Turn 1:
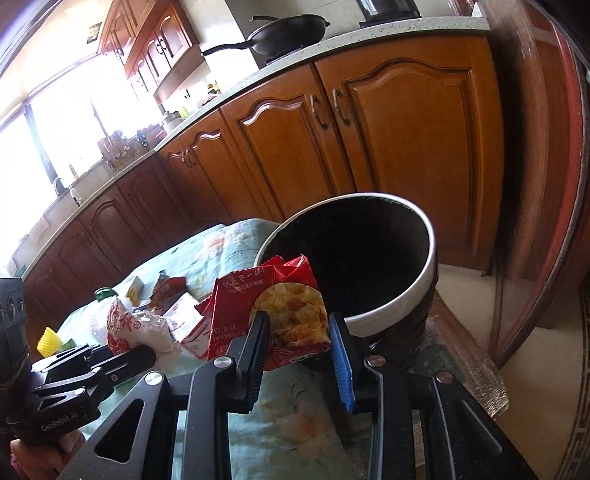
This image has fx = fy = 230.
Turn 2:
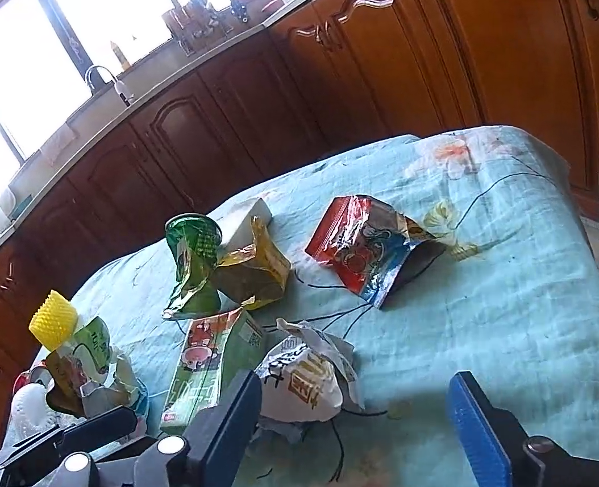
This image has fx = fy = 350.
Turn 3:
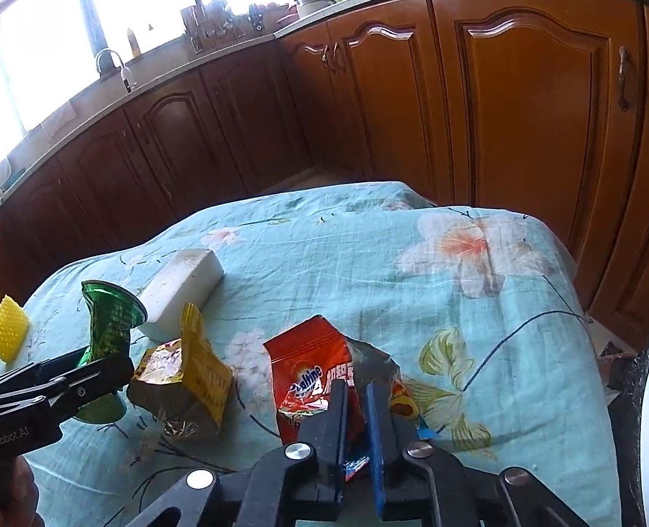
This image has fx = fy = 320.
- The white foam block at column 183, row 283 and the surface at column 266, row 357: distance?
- 88 mm.
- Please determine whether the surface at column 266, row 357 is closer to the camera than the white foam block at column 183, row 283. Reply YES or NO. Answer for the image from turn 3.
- YES.
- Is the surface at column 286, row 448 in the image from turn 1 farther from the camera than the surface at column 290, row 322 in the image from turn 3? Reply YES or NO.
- NO.
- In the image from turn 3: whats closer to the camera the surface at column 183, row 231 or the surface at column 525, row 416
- The surface at column 525, row 416.
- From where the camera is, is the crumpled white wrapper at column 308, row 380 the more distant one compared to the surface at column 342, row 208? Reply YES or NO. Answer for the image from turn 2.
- NO.
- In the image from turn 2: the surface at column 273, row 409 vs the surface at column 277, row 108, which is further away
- The surface at column 277, row 108.
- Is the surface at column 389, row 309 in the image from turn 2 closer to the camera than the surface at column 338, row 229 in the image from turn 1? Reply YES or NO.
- YES.
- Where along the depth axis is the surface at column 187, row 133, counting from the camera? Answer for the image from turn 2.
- 1306 mm.
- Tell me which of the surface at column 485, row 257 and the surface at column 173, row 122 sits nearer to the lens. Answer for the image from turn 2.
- The surface at column 485, row 257.
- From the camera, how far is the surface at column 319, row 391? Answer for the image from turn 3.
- 118 mm.
